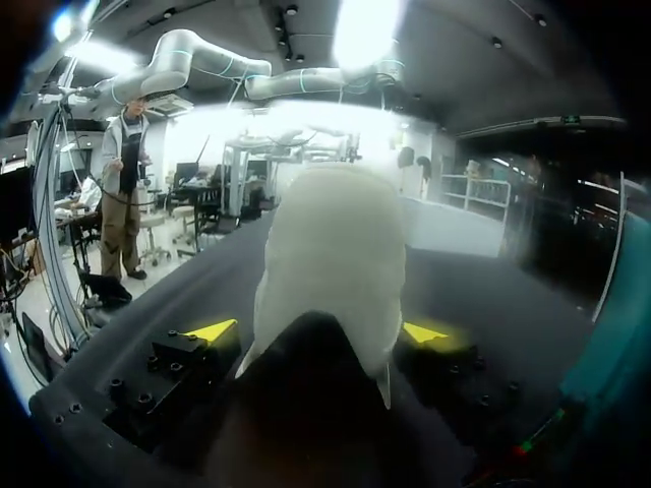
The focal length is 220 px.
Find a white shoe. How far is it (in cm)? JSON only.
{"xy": [331, 254], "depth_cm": 6.6}
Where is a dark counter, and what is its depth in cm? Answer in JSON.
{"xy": [203, 285], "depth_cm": 20.8}
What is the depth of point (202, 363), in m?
0.063
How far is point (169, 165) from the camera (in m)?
4.076
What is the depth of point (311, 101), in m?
3.815
